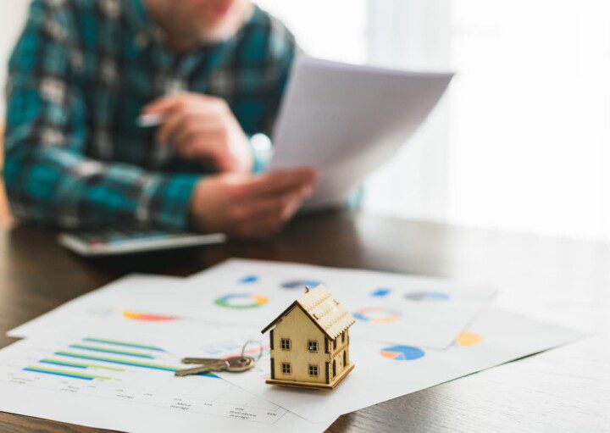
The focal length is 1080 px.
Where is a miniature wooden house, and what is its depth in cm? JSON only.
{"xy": [311, 342], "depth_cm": 64.6}
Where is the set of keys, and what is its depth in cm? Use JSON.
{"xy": [220, 363], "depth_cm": 69.1}
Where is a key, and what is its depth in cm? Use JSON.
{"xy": [203, 369], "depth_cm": 68.8}
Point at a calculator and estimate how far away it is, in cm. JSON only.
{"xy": [132, 241], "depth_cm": 102.4}
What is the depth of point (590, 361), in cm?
70.5
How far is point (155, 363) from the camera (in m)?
0.704
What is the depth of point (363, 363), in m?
0.698
